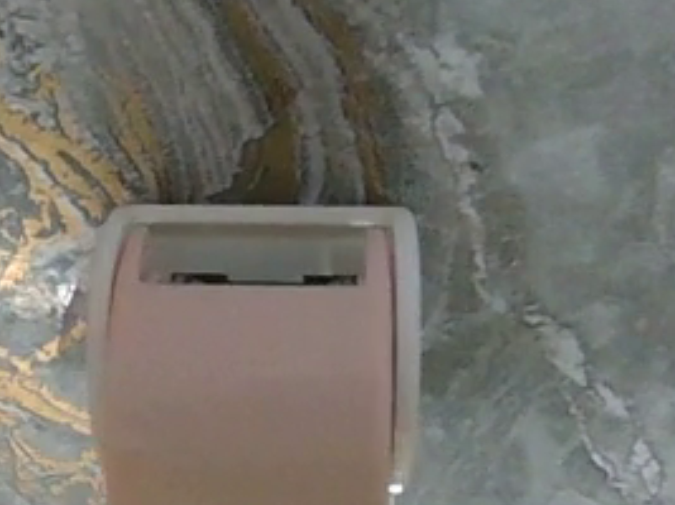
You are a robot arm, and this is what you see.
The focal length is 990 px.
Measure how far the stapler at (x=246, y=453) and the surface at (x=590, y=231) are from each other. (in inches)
1.8 inches
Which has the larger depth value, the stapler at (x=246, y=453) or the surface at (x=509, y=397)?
the surface at (x=509, y=397)
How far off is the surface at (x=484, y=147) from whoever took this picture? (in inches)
3.8 inches
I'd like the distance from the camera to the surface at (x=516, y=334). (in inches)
4.2 inches
